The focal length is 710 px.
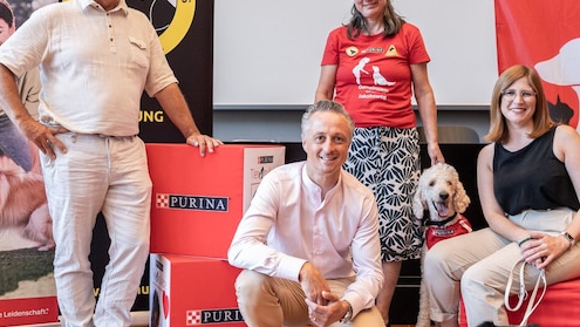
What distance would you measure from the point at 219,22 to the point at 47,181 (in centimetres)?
197

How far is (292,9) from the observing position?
4.41 m

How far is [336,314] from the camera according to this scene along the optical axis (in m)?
2.29

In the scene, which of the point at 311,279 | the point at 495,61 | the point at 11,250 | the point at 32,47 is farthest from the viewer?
the point at 495,61

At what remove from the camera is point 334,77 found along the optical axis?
10.4ft

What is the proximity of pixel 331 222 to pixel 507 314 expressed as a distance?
27.2 inches

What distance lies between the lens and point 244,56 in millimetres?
4447

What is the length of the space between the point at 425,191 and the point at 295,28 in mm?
1735

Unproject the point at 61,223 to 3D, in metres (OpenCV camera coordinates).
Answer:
(-0.88, 0.23, 2.74)

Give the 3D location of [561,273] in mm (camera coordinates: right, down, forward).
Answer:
(929, 376, 2422)

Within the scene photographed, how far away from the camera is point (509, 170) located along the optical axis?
8.65 ft

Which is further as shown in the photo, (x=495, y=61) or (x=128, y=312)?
(x=495, y=61)

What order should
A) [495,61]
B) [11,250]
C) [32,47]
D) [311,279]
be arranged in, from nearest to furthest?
[311,279]
[32,47]
[11,250]
[495,61]

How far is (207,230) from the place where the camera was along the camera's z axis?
285 centimetres

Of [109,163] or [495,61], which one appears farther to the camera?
[495,61]

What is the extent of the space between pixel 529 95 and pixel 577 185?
0.37 meters

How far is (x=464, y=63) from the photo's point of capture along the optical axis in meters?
4.37

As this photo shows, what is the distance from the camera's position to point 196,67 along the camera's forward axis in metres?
3.45

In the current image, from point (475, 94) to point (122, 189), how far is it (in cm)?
242

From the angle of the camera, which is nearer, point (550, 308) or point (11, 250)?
point (550, 308)

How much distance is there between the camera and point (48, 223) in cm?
323

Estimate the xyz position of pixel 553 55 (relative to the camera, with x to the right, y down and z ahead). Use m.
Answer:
(1.26, -0.51, 3.40)

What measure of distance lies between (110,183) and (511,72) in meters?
1.57
